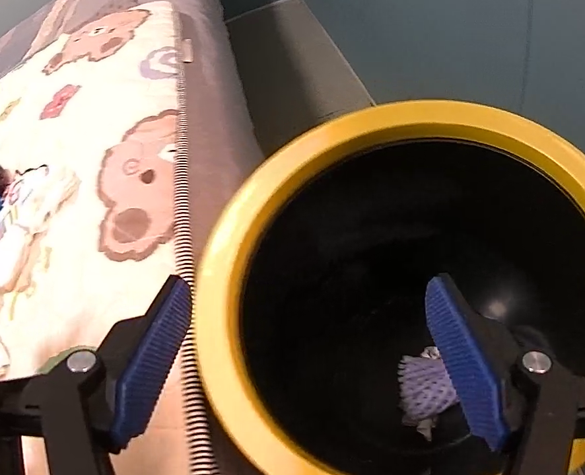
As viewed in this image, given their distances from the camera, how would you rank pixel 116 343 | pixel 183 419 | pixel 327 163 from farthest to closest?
pixel 327 163 > pixel 183 419 > pixel 116 343

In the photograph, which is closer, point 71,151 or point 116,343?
point 116,343

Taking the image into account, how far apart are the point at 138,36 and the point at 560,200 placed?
620 mm

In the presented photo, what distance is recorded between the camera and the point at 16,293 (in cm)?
33.9

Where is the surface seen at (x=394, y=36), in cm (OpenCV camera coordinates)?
(19.6, -38.3, 69.6)

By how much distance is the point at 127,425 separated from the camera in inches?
2.79

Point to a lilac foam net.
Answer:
(422, 382)

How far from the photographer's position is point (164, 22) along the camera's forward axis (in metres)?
0.583

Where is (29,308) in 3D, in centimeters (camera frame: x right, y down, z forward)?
(-24.4, 7.6, 32.0)

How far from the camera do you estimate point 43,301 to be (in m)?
0.317

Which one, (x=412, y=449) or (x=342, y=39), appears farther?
(x=342, y=39)

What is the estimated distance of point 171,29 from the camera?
56.9cm

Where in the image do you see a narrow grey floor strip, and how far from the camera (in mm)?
(288, 55), 1335 mm

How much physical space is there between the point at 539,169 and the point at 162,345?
259 millimetres

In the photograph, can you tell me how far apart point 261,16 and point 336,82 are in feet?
2.192

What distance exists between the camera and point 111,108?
458 millimetres

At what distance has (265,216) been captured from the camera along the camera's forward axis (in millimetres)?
275

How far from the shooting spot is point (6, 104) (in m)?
0.600

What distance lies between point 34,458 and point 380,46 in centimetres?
91.6
